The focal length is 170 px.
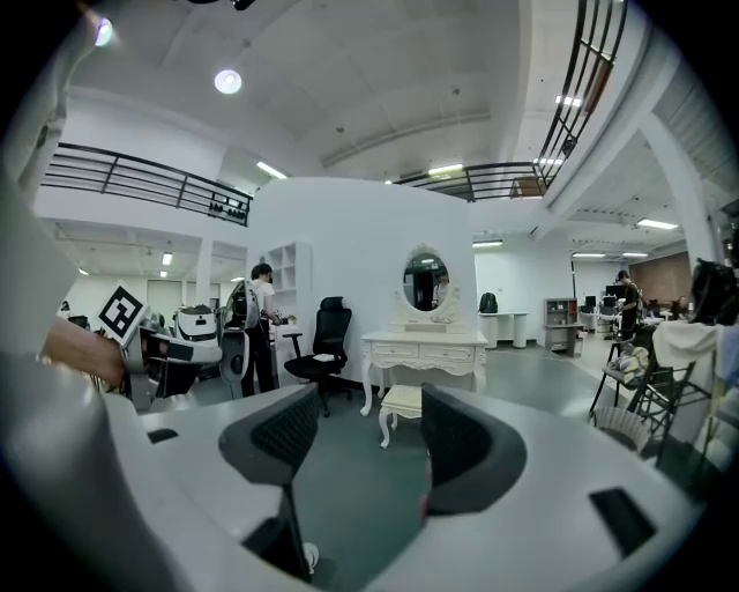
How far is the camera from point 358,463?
2.883ft

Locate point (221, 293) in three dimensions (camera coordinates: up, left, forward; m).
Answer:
(0.178, 3.861, 3.771)

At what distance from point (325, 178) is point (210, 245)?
7.578 feet

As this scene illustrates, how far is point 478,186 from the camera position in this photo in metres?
2.612

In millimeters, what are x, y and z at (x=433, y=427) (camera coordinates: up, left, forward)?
(-63, -32, 73)

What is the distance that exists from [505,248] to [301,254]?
4256 millimetres

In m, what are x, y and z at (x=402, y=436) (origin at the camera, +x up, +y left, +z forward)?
(-1.036, -0.252, 1.120)

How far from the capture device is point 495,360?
271.1cm

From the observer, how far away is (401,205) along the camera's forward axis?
167.5 cm

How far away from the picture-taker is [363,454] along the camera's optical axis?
3.130 feet

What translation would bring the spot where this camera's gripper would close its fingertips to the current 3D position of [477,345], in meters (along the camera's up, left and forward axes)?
(-0.250, -0.732, 0.939)

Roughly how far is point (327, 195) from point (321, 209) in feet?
0.673

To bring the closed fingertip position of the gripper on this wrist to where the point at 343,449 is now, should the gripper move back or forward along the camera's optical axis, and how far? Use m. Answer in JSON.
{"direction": "forward", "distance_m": 0.897}

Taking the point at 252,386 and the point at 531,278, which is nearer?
the point at 252,386

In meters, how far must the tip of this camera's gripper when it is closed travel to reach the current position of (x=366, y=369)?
1.405

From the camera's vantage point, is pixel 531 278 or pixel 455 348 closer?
pixel 455 348

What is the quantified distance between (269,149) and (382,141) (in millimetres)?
2982

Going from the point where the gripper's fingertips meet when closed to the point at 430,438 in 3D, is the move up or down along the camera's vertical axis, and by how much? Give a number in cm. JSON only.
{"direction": "down", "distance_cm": 1.9}

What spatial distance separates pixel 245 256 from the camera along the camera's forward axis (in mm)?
3314

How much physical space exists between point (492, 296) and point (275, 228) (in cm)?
463.2

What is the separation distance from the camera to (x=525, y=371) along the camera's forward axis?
2.005 m

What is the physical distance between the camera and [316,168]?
4455 millimetres

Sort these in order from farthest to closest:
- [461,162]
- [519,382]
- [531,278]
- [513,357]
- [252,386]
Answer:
1. [461,162]
2. [531,278]
3. [513,357]
4. [519,382]
5. [252,386]

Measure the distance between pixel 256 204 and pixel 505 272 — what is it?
5583 millimetres

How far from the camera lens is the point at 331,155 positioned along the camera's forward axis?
13.900 feet

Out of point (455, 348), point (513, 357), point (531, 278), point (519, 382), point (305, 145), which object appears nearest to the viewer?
point (455, 348)
